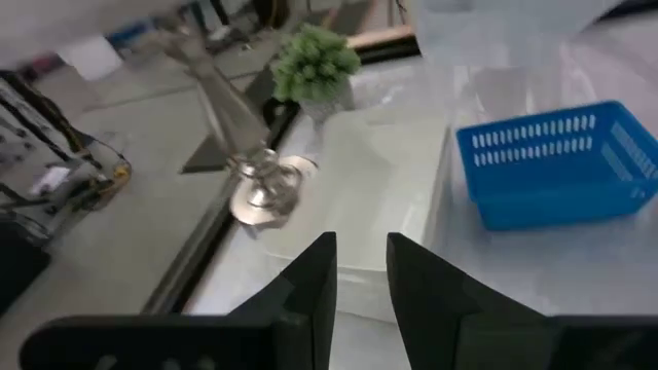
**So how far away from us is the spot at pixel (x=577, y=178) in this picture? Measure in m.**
I'd estimate 0.339 meters.

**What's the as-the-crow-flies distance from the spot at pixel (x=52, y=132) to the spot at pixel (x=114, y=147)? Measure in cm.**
I get 56.4 centimeters.

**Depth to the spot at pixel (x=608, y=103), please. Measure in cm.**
Roughly 31.9 centimeters from the viewpoint.

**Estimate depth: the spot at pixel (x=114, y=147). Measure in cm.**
Roughly 334.2 centimeters.

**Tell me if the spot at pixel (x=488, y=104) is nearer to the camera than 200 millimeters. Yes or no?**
no

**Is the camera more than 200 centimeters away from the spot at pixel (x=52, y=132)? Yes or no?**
yes

